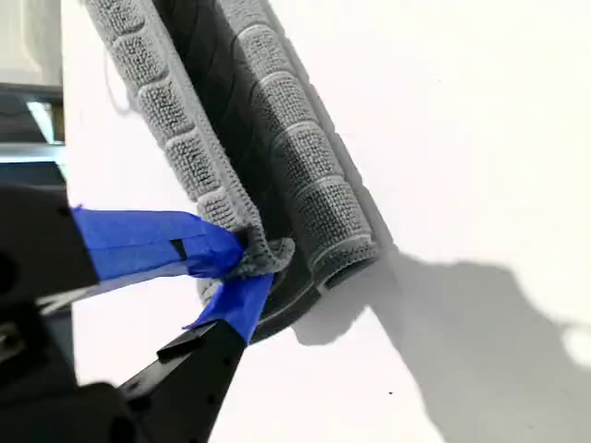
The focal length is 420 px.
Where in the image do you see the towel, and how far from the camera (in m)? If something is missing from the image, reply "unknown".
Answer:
x=278, y=138, 0.152 metres
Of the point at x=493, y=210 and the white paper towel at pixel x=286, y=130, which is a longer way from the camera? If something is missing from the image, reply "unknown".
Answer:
unknown
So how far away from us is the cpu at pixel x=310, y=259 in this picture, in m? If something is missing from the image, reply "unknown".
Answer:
unknown
